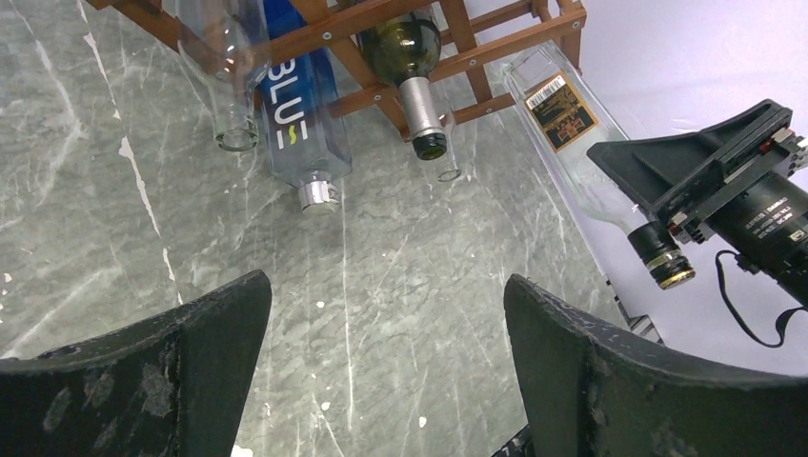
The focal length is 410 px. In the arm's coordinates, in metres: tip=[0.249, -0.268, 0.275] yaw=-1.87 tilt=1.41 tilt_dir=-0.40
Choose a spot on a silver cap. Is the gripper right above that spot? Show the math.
Silver cap: at (318, 192)
Where the gripper would land: (234, 376)
Error right in the image ≈ 0.025 m
Error up in the image ≈ 0.146 m
Image right, in the arm's axes = (cos(yaw), sin(yaw)) = (cos(-1.87), sin(-1.87)) = (-0.295, -0.956)
Image up, in the arm's axes = (-sin(yaw), cos(yaw)) = (0.956, -0.295)
Move = error right · image right + error up · image up = 0.025 · (-0.295, -0.956) + 0.146 · (0.956, -0.295) = (0.132, -0.067) m
New position = tip + move = (0.249, -0.268) + (0.132, -0.067) = (0.381, -0.335) m
Distance to move = √(0.132² + (-0.067)²) = 0.148 m
Lined up (within 0.02 m)? 0.148 ≥ 0.02, so no
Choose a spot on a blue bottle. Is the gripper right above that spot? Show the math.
Blue bottle: at (310, 159)
Where the gripper would land: (234, 376)
Error right in the image ≈ 0.010 m
Error up in the image ≈ 0.168 m
Image right, in the arm's axes = (cos(yaw), sin(yaw)) = (cos(-1.87), sin(-1.87)) = (-0.295, -0.956)
Image up, in the arm's axes = (-sin(yaw), cos(yaw)) = (0.956, -0.295)
Move = error right · image right + error up · image up = 0.010 · (-0.295, -0.956) + 0.168 · (0.956, -0.295) = (0.158, -0.059) m
New position = tip + move = (0.249, -0.268) + (0.158, -0.059) = (0.407, -0.327) m
Distance to move = √(0.158² + (-0.059)²) = 0.169 m
Lined up (within 0.02 m)? 0.169 ≥ 0.02, so no
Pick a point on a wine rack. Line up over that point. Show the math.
Wine rack: at (337, 21)
Where the gripper would land: (234, 376)
Error right in the image ≈ -0.005 m (measured in the arm's xy plane; from this camera angle, the point appears right of the landing spot)
Error up in the image ≈ 0.251 m
Image right, in the arm's axes = (cos(yaw), sin(yaw)) = (cos(-1.87), sin(-1.87)) = (-0.295, -0.956)
Image up, in the arm's axes = (-sin(yaw), cos(yaw)) = (0.956, -0.295)
Move = error right · image right + error up · image up = -0.005 · (-0.295, -0.956) + 0.251 · (0.956, -0.295) = (0.241, -0.069) m
New position = tip + move = (0.249, -0.268) + (0.241, -0.069) = (0.490, -0.337) m
Distance to move = √(0.241² + (-0.069)²) = 0.251 m
Lined up before moving (within 0.02 m)? 0.251 ≥ 0.02, so no
